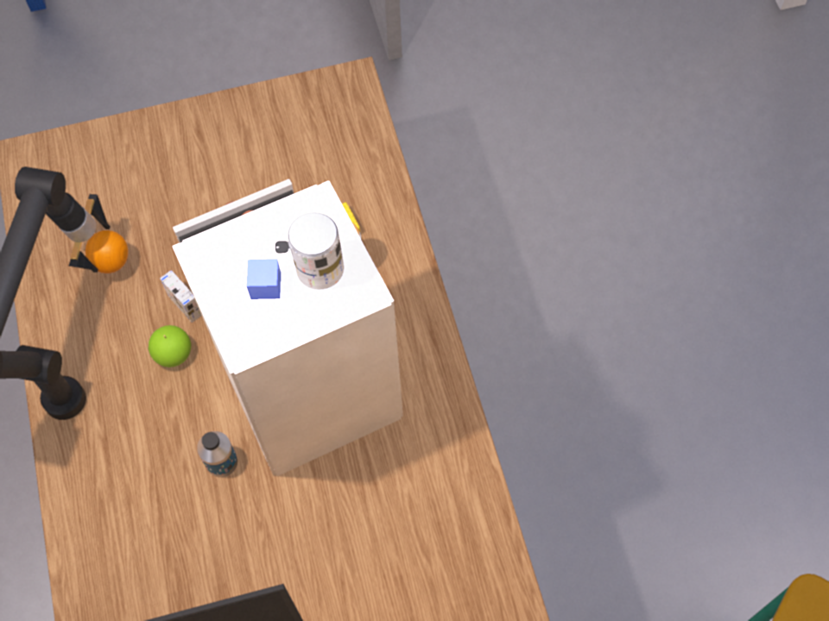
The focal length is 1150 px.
* **distance between the can @ (316, 250) and the cube @ (263, 279):** 0.11m
* **direct distance the box @ (180, 296)–the bottle @ (217, 454):** 0.33m
* **larger camera distance the bottle @ (217, 454) or the can @ (316, 250):** The bottle
* **the spot at pixel (261, 298) / the spot at pixel (81, 93) distance:** 1.85m
